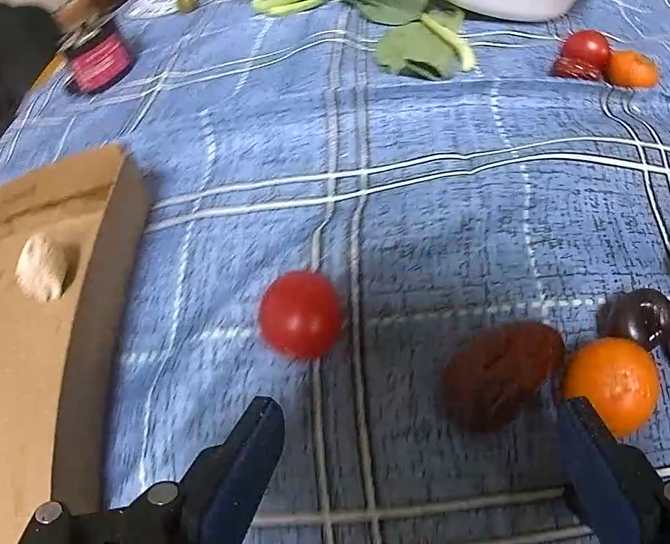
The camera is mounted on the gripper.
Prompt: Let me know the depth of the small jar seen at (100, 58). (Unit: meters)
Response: About 0.303 m from the camera.

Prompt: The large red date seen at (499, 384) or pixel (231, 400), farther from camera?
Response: Looks like pixel (231, 400).

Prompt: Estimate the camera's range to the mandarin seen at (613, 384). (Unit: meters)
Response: 0.107 m.

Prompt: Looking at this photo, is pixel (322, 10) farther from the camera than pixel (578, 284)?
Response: Yes.

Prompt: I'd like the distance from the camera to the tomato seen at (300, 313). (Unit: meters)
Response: That's 0.144 m.

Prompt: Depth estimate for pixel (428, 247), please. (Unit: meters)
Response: Roughly 0.172 m.

